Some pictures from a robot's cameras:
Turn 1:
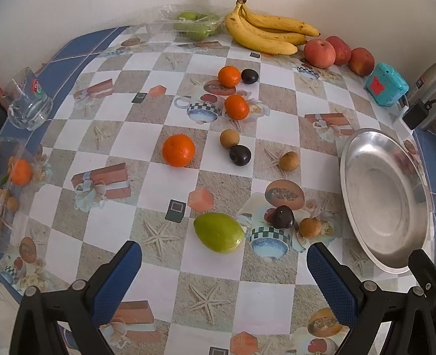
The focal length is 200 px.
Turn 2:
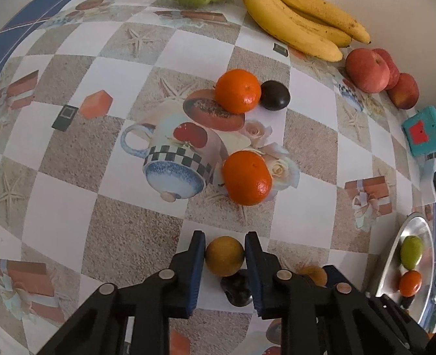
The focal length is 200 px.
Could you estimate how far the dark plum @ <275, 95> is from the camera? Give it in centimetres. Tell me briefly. Depth: 15.6 cm.
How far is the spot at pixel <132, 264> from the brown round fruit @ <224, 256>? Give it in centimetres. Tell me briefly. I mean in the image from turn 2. It's about 6.5 cm.
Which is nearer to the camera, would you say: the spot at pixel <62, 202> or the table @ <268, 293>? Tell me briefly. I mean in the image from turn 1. The table @ <268, 293> is nearer the lens.
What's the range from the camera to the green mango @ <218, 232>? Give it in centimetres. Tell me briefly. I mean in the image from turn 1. Its depth is about 18.9 cm.
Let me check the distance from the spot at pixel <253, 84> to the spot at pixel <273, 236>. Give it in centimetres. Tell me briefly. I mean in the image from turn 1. Straight line: 25.1 cm.
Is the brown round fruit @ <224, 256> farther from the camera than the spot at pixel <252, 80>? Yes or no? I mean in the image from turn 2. no
